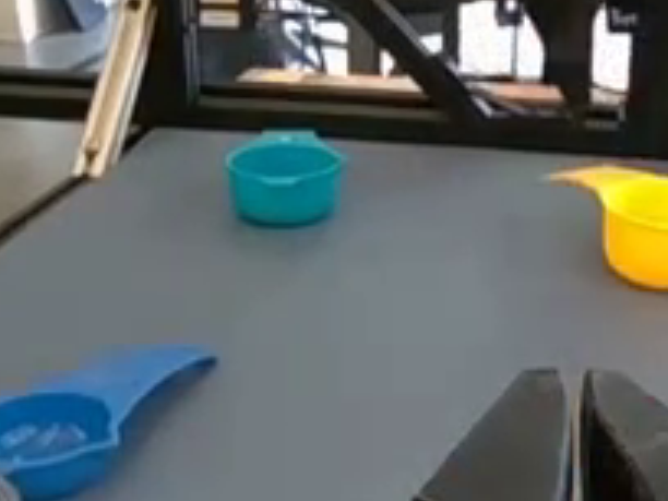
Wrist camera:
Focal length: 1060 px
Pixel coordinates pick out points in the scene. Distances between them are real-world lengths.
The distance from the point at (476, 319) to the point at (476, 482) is 44.4 centimeters.
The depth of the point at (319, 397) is 45.5 centimeters.
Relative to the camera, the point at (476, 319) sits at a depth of 52.0 centimeters.
